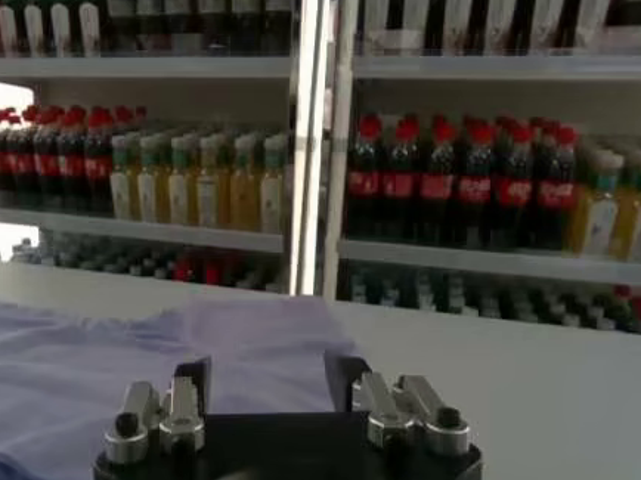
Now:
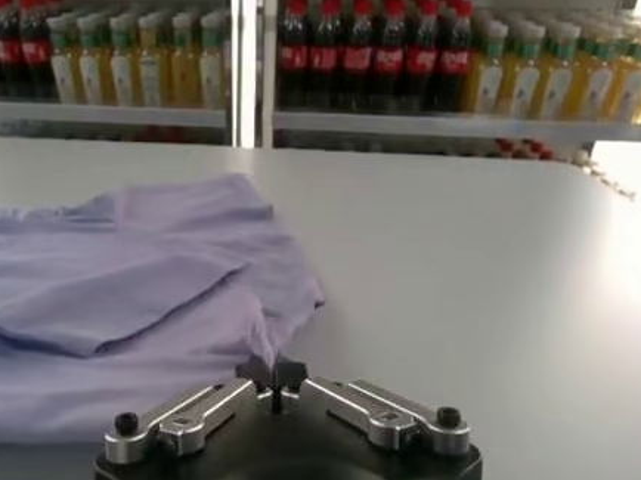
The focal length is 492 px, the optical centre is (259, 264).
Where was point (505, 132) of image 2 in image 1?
[622, 276]
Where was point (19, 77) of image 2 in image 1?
[79, 192]
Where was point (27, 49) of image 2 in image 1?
[89, 165]
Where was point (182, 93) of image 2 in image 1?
[240, 215]
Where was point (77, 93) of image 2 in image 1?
[132, 210]
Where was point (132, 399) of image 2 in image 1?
out of view
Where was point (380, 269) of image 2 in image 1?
out of view
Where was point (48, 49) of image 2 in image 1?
[108, 166]
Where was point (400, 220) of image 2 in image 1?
[516, 449]
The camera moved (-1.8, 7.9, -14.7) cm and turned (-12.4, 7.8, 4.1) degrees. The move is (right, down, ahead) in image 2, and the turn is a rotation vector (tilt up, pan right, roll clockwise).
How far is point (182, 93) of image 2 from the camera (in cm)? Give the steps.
Same point in image 1: (240, 215)
Lens distortion: small
With the camera's turn undone = (240, 215) rotated by (12.4, -7.8, -4.1) degrees = (162, 106)
Disparity in x = 162 - 182 = -20 px
Pixels from centre = 162 - 259 = -97 px
Depth = (focal length × move right - pixels from centre × move ahead) / disparity = (492 × (-1.8) - (-97) × (-14.7)) / (-20) = (-885.6 - 1425.9) / (-20) = -2311.5 / (-20) = 115.6 cm
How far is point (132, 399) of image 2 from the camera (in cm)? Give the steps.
Same point in image 1: out of view, so can't triangulate
Depth by eye ≈ 26.9 cm
